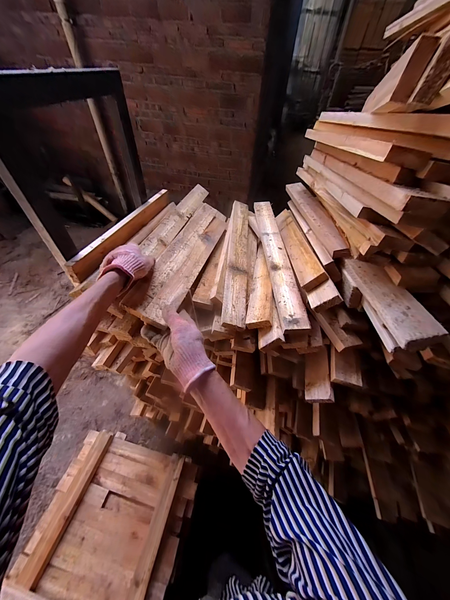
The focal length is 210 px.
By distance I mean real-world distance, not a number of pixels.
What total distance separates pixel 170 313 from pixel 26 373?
0.197m

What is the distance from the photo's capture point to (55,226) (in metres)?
0.436

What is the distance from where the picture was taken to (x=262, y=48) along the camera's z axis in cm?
177.6

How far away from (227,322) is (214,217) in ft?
1.445

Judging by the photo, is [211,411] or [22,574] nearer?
[211,411]

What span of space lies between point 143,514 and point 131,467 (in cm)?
15.9

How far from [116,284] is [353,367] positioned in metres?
0.474

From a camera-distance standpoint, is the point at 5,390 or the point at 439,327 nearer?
the point at 5,390

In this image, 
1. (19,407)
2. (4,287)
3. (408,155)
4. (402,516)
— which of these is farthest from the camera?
(4,287)

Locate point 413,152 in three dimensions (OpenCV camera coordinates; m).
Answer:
(0.228, -0.178, 0.259)

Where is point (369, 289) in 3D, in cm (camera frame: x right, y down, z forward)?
(24.2, -1.7, 36.0)

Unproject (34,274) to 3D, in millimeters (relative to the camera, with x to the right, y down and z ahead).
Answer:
(-1737, -232, 1952)

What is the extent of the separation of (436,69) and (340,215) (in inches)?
8.54

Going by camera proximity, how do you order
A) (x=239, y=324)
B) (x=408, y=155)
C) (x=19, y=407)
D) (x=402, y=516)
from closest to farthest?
(x=19, y=407) < (x=408, y=155) < (x=239, y=324) < (x=402, y=516)

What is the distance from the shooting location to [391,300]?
328 millimetres

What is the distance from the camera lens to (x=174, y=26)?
175.5 centimetres

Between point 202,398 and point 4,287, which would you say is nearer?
point 202,398

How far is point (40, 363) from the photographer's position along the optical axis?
0.241 meters

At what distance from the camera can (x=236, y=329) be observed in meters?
0.456

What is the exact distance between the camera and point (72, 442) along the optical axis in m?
1.166

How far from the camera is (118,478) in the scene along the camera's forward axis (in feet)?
2.785

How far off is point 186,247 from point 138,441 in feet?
3.890

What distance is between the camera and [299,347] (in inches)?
17.20
